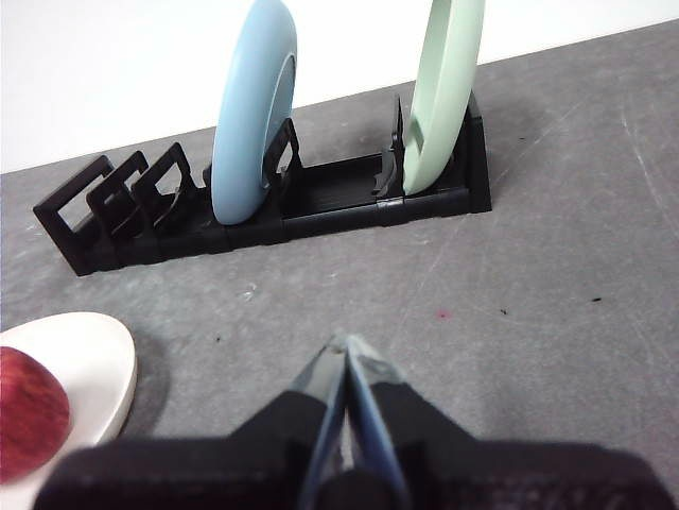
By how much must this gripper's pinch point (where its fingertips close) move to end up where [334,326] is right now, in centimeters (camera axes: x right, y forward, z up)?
(-0.9, 18.7, -2.3)

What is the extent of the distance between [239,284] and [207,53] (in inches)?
18.94

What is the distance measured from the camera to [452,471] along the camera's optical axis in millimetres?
54

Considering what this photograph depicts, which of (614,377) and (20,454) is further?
(20,454)

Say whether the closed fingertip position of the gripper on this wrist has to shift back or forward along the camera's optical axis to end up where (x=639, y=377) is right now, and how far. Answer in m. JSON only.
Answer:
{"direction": "forward", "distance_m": 0.101}

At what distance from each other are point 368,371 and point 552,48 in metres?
0.711

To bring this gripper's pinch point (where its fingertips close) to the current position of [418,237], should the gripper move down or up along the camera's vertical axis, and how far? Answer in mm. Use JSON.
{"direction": "up", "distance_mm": 39}

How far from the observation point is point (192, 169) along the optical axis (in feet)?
2.101

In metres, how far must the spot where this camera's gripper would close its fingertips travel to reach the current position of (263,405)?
0.168

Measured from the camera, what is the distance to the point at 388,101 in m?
0.670

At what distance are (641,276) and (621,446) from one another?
4.69 inches

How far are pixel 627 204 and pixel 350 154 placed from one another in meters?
0.298

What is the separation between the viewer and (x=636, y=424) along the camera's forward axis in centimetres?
21.7

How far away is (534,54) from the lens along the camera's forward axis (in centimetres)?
67.5

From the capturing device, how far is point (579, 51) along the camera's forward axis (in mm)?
639

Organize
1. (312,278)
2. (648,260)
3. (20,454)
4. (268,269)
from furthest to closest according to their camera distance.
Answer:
1. (268,269)
2. (312,278)
3. (648,260)
4. (20,454)

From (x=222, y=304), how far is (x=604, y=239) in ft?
0.917

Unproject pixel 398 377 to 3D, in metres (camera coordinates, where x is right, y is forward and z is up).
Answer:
(0.011, 0.103, -0.027)

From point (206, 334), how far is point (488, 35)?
1.881ft

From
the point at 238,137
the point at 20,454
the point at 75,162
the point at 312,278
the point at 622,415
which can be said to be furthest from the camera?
the point at 75,162

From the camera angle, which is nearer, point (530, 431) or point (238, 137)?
point (530, 431)

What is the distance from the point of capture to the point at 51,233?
44.8cm

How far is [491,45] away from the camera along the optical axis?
68.1 cm

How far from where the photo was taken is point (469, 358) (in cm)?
27.1

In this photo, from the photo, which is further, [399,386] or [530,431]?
[530,431]

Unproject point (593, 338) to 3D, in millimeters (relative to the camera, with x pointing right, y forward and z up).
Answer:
(133, 260, -46)

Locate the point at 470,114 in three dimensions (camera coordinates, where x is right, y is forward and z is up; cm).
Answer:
(9.2, 35.9, 10.4)
